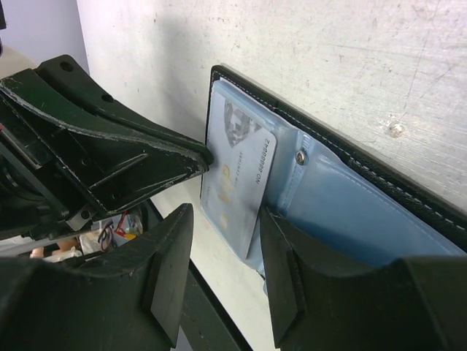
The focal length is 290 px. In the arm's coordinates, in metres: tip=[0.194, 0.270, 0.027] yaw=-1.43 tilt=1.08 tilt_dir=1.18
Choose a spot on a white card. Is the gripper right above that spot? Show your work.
White card: pixel (242, 146)
Spot straight below the gripper: (246, 204)
Offset right in the image ≈ -0.004 m
Offset up in the image ≈ 0.032 m
Image right, in the arm's axes = (cos(yaw), sin(yaw)) = (cos(-1.43), sin(-1.43)) = (0.140, -0.990)
Image up, in the arm's axes = (-sin(yaw), cos(yaw)) = (0.990, 0.140)
Move = offset right × image right + offset up × image up = -0.004 × (0.140, -0.990) + 0.032 × (0.990, 0.140) = (0.031, 0.008) m
Target = tip + move = (0.194, 0.270) + (0.031, 0.008) = (0.225, 0.278) m
Distance to move = √(0.031² + 0.008²) = 0.032 m
Lined up (within 0.02 m)? 0.032 ≥ 0.02, so no
